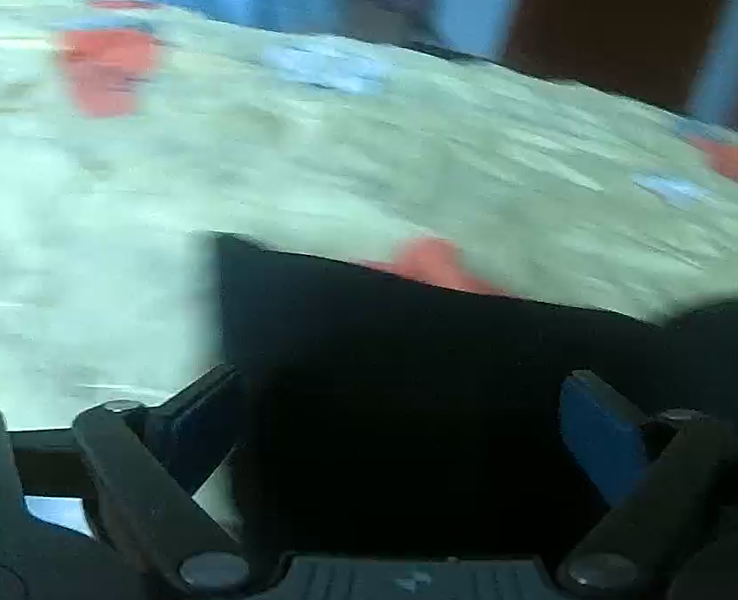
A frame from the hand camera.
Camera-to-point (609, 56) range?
About 2368 millimetres.

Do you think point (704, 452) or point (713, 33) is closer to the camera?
Should be point (704, 452).

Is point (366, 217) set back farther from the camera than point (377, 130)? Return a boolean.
False

